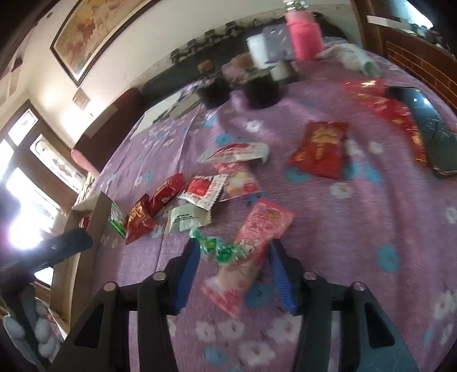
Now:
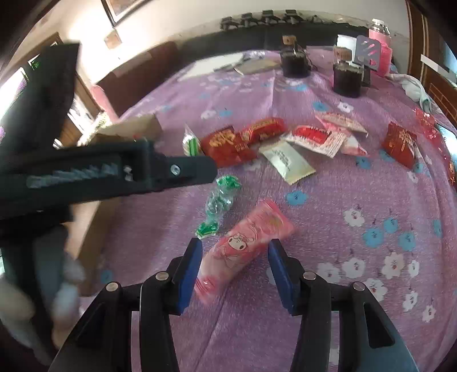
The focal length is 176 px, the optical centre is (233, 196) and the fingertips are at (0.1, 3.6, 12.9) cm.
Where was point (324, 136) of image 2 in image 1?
[207, 184]
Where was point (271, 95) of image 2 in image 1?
[182, 143]
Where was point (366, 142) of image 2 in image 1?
[267, 167]
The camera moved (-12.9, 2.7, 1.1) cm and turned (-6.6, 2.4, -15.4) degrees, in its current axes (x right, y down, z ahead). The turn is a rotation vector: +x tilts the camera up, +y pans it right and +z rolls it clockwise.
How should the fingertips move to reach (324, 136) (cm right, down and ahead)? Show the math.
Same point in image 1: (207, 184)
Lens distortion: too large to triangulate
Depth by eye ≈ 16.7 cm
Right of the camera ≈ 10.1 cm
Down from the camera ≈ -6.7 cm
Offset = (right, down, depth) - fingertips = (10.1, -6.7, 16.7) - (0.1, 3.6, 12.9) = (10.0, -10.3, 3.8) cm
If I closed now, would that point be between the fingertips? no
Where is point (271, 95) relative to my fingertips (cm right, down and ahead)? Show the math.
Same point in image 1: (182, 143)
Lens distortion: too large to triangulate
Depth by eye ≈ 25.7 cm
Right of the camera ≈ 6.4 cm
Down from the camera ≈ -17.2 cm
Offset = (right, down, depth) - fingertips = (6.4, -17.2, 25.7) - (0.1, 3.6, 12.9) = (6.3, -20.8, 12.8) cm
If I closed now, would that point be between the fingertips? no
